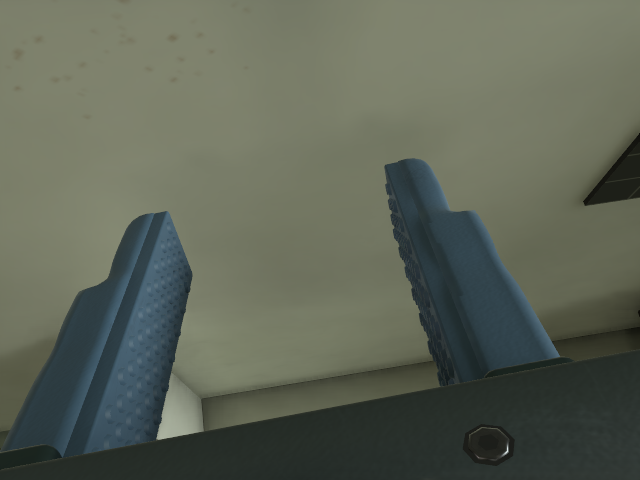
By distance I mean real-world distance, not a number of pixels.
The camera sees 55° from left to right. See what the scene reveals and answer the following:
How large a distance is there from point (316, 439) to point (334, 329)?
43.0 centimetres

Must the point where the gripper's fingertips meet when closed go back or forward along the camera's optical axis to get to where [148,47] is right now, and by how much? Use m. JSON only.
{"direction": "forward", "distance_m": 0.027}

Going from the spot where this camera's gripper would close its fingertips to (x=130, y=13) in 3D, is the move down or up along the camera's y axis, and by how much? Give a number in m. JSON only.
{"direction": "up", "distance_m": 0.057}

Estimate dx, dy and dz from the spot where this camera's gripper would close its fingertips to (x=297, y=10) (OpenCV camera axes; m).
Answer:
(0.002, -0.061, 0.023)

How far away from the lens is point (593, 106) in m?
0.248

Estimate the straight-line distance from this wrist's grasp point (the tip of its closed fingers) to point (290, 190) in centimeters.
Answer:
12.0

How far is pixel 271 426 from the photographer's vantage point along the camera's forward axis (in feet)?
0.215

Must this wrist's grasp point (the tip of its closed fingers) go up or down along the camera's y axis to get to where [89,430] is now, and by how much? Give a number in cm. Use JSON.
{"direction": "down", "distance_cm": 3.3}

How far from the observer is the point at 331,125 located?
0.230 meters

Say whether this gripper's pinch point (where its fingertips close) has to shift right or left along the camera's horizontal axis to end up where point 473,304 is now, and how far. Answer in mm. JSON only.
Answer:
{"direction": "right", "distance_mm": 33}

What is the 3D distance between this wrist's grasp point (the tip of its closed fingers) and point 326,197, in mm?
131

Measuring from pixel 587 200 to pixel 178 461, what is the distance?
313mm

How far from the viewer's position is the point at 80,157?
223mm

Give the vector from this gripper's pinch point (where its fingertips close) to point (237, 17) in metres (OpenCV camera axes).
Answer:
(-0.015, -0.059, 0.022)

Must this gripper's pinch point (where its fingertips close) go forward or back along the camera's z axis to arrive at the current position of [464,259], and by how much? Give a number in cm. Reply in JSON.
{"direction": "back", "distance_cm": 4.7}

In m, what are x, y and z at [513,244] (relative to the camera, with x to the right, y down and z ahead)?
(0.120, 0.003, 0.379)

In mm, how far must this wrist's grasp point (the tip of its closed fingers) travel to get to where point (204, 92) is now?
72

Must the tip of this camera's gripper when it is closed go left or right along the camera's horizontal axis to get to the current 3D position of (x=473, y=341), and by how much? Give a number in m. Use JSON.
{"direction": "right", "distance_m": 0.031}

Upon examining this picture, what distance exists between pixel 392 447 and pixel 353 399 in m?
0.610

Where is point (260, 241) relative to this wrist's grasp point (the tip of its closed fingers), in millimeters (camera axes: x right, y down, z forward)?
(-22, 5, 162)
